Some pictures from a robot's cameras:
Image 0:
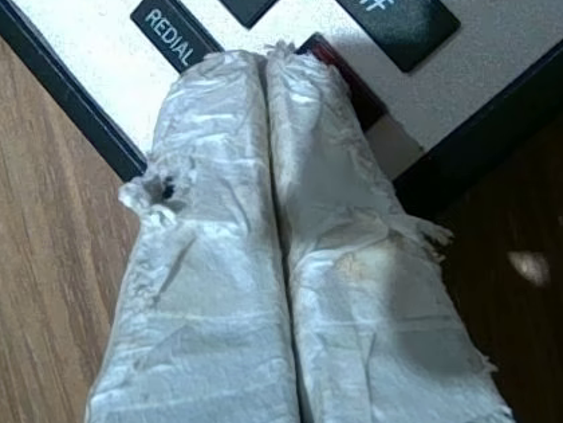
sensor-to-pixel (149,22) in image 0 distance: 134 millimeters
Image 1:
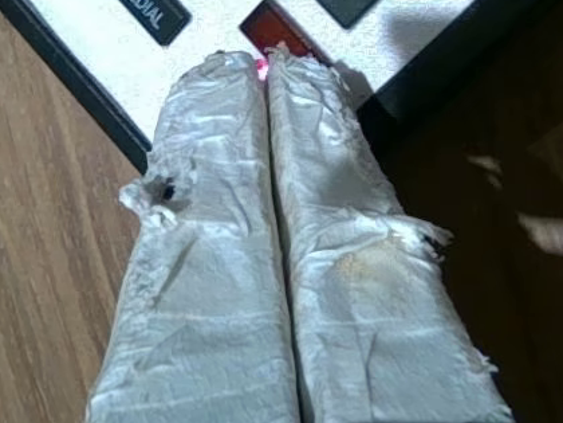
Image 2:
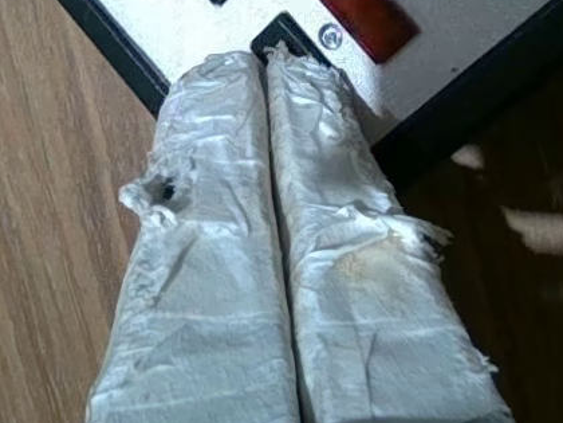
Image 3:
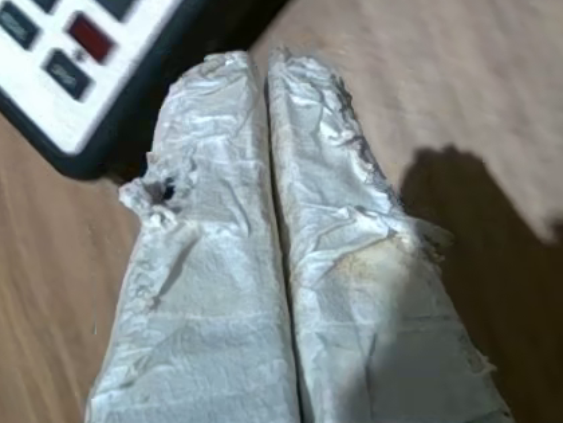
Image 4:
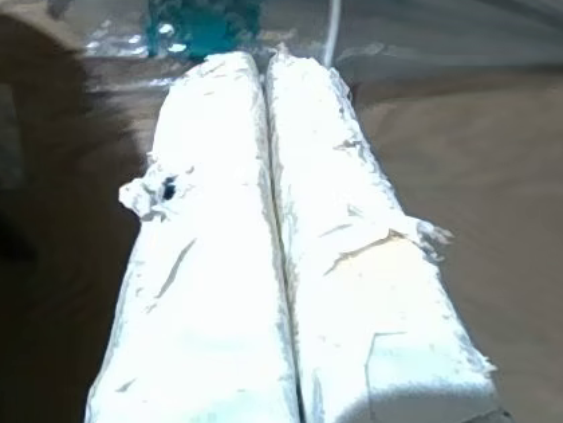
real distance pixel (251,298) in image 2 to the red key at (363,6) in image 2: 60 millimeters
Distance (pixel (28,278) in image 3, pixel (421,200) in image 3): 129 millimeters
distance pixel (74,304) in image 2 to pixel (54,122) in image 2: 40 millimeters
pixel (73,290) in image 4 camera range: 764 millimeters
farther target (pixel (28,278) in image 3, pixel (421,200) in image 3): pixel (28,278) in image 3
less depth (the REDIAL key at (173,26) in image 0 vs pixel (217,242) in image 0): pixel (217,242) in image 0
